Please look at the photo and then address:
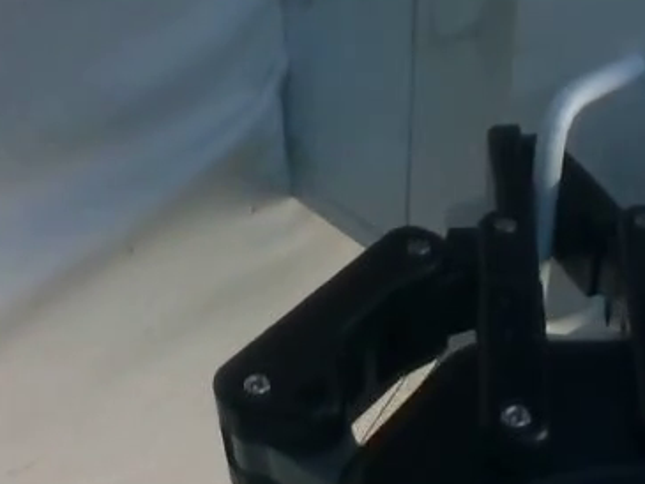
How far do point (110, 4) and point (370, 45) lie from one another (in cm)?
11.3

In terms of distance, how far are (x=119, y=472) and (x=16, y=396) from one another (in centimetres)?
9.3

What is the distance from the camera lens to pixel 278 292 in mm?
623

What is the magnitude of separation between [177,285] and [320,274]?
0.10 m

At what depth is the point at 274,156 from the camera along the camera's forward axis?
0.57m

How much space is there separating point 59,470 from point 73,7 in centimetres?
24.8

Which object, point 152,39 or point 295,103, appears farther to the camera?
point 295,103

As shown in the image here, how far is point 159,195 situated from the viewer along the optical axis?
0.54 metres

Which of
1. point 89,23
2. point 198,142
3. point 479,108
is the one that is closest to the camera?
point 479,108

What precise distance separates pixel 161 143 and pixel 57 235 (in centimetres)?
6.5

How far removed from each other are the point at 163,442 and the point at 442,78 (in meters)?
0.28

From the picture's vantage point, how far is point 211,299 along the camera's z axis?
1.945ft

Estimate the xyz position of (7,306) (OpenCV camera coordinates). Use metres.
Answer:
(-0.146, 0.031, 0.512)

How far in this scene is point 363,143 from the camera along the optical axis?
52.5 centimetres

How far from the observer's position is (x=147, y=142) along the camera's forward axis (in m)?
0.52

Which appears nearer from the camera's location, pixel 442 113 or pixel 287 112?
pixel 442 113

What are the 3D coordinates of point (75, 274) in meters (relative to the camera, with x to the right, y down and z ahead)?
(-0.118, 0.016, 0.526)

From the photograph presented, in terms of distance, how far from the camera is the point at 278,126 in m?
0.57

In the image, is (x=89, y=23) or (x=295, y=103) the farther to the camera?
(x=295, y=103)

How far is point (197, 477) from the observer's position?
2.131 feet

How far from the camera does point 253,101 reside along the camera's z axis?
21.62 inches

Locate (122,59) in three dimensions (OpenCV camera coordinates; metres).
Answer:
(-0.088, -0.081, 0.496)

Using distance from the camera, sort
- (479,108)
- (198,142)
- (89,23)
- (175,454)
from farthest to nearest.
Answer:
1. (175,454)
2. (198,142)
3. (89,23)
4. (479,108)
